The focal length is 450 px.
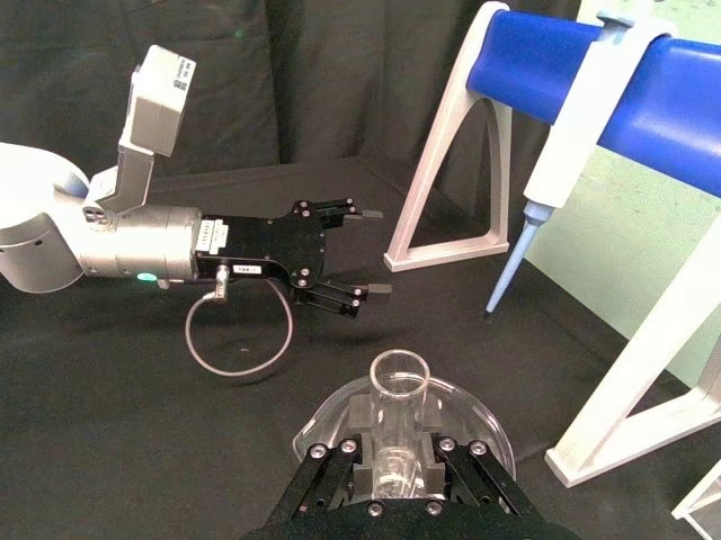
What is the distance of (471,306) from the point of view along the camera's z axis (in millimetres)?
473

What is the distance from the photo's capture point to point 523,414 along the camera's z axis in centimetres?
36.1

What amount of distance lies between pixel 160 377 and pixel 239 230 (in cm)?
14.5

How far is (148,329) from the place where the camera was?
419 millimetres

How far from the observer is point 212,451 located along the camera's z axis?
0.319 meters

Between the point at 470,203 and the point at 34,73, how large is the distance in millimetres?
727

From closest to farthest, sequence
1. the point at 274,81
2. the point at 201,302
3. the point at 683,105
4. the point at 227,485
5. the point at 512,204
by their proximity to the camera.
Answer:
the point at 683,105
the point at 227,485
the point at 201,302
the point at 274,81
the point at 512,204

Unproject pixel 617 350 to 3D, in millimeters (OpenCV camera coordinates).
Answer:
(247, 76, 421)

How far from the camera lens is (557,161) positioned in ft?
0.961

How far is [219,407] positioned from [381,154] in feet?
1.936

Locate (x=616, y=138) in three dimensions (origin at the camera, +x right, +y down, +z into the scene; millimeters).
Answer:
(166, -85, 284)

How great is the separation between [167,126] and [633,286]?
759 mm

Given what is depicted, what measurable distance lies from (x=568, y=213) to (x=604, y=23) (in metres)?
0.631

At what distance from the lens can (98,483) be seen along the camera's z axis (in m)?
0.296

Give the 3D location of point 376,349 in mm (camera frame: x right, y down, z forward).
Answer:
(16, 73, 414)

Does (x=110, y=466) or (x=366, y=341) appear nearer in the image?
(x=110, y=466)

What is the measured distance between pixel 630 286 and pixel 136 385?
2.448 ft

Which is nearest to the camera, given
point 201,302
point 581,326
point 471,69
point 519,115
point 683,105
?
point 683,105

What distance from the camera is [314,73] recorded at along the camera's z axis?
705 millimetres

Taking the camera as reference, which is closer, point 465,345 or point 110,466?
point 110,466

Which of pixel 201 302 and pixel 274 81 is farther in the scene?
pixel 274 81

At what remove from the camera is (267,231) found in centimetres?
34.8

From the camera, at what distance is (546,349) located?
16.65 inches
